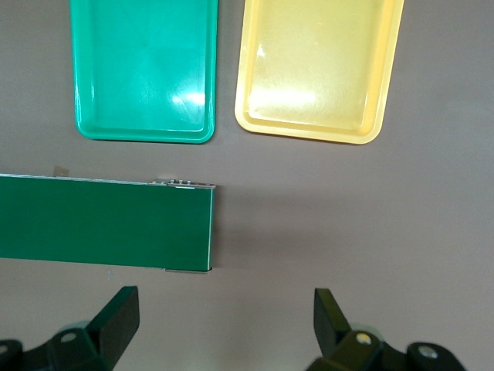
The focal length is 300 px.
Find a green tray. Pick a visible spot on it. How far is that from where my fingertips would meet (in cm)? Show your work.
Where the fingertips would meet: pixel (229, 295), depth ≈ 16.4 cm
Green tray: pixel (144, 53), depth ≈ 54.1 cm
Forward = object depth − fingertip depth = 54.1 − 16.4 = 37.7 cm
Right of the fingertips ≈ -17.9 cm
Down from the fingertips ≈ -30.2 cm
Distance = √(forward² + right² + down²) = √(37.7² + (-17.9)² + (-30.2)²) = 51.5 cm
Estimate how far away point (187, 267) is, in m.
0.533
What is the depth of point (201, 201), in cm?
51.5
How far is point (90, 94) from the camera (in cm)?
55.0
